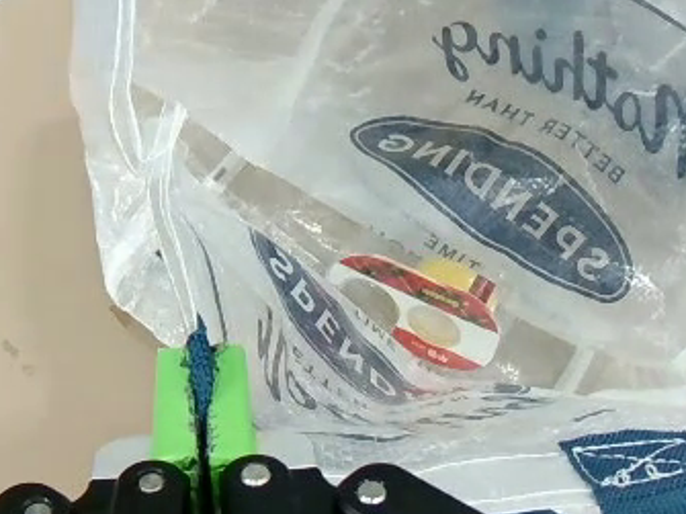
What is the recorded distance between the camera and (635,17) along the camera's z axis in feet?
0.878

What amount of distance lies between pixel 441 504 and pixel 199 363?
0.061 meters

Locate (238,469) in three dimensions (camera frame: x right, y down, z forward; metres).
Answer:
(-0.015, 0.033, 0.109)

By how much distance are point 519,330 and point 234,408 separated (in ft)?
0.859

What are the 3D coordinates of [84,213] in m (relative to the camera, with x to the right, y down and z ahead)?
(-0.133, -0.021, 0.368)

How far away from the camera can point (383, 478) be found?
0.107 m

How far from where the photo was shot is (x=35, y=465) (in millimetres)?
338

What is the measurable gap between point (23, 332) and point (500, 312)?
23.9cm

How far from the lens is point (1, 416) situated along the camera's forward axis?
1.108ft

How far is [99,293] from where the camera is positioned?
36.3 cm

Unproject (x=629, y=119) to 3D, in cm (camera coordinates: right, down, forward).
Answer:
(12.5, -5.6, 30.0)

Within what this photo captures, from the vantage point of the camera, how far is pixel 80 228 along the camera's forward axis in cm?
36.6

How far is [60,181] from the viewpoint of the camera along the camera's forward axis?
1.205ft

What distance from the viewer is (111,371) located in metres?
0.357

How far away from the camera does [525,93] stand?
30.0cm
